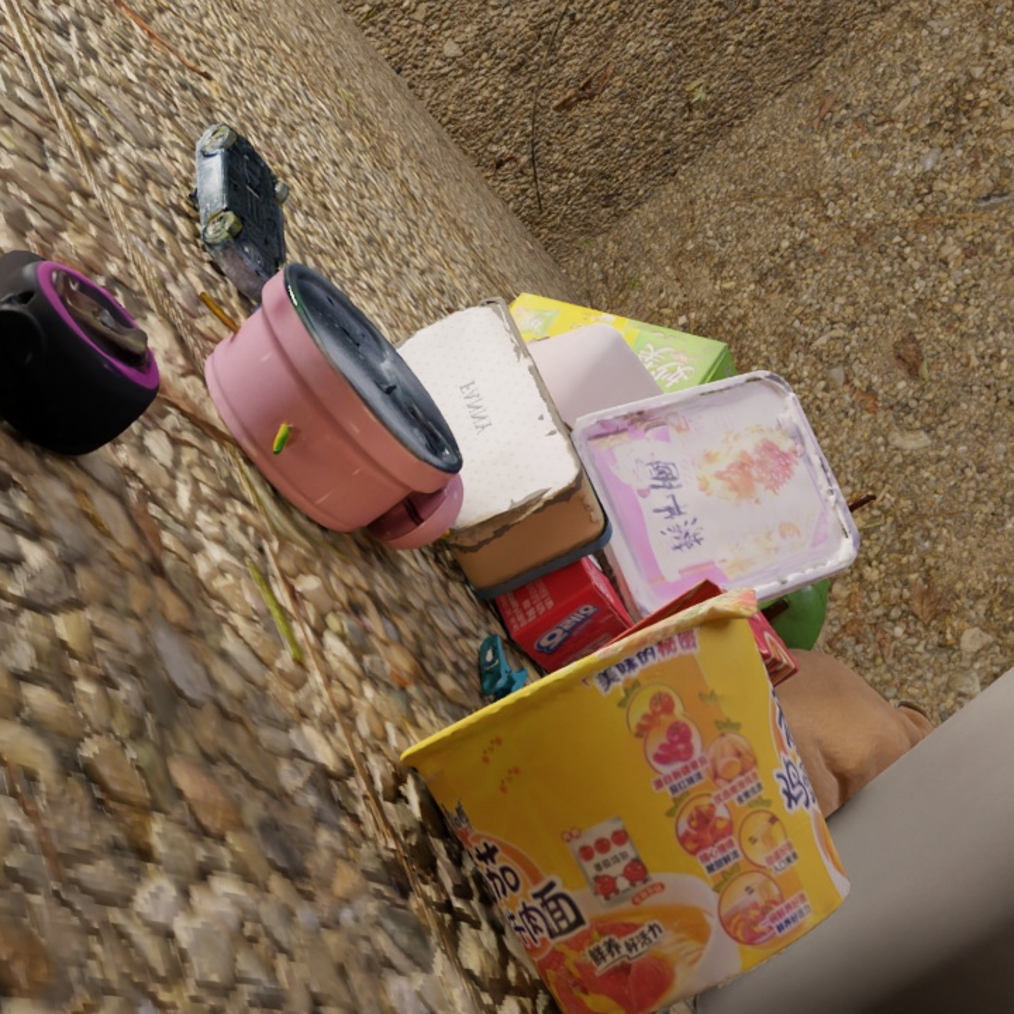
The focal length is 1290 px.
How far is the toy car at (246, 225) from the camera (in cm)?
70.4
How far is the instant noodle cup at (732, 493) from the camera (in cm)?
79.0
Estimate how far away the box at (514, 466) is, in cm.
71.3
